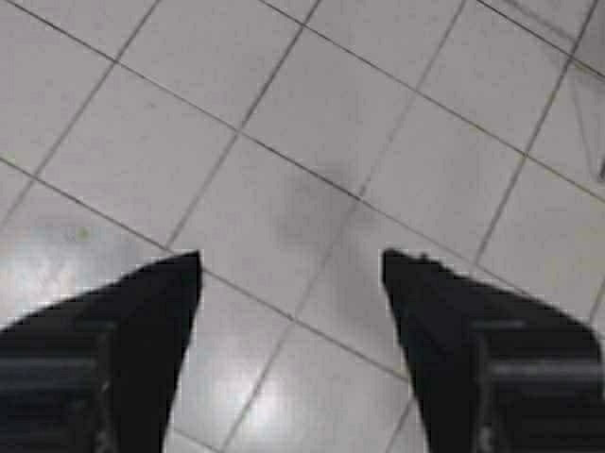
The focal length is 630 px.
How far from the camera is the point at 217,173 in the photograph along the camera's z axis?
47.70 inches

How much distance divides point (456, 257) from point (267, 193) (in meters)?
0.398

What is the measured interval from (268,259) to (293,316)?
4.69 inches

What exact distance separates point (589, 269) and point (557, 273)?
0.241ft

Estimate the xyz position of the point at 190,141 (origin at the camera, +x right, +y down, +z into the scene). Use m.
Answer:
(-0.218, -0.205, 1.213)

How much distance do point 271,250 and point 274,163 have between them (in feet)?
0.567

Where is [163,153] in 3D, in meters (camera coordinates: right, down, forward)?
(-0.268, -0.179, 1.201)

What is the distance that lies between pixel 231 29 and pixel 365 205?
44.4 cm

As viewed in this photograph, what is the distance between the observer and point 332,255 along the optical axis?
122.2 cm

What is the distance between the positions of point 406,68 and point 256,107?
327 millimetres

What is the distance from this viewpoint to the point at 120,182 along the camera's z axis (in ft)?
3.876

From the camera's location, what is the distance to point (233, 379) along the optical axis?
1.157 metres

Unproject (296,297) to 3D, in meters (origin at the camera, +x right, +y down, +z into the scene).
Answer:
(-0.014, 0.097, 1.199)

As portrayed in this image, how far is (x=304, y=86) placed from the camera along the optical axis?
1268 mm

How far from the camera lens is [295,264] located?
120.8 centimetres

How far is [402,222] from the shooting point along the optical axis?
1256mm

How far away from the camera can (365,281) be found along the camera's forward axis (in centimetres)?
122.5

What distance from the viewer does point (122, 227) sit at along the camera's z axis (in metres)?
1.172
